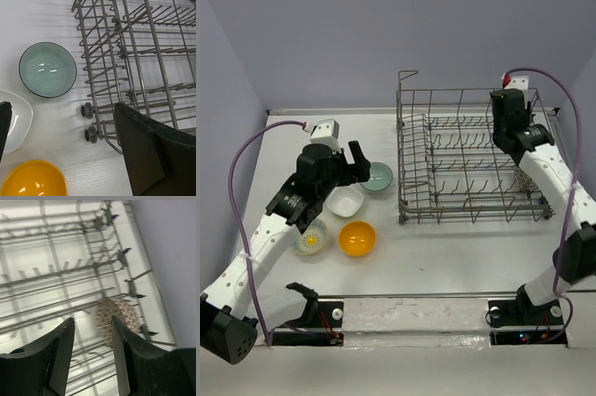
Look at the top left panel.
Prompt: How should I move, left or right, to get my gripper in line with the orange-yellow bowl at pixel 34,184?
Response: left

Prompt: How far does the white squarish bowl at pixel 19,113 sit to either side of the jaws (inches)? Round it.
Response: left 4 inches

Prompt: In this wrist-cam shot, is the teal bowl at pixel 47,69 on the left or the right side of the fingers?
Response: left

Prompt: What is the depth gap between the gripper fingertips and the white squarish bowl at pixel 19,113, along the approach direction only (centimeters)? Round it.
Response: 10 centimeters

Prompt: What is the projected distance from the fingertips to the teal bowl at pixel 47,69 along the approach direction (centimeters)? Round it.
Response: 19 centimeters

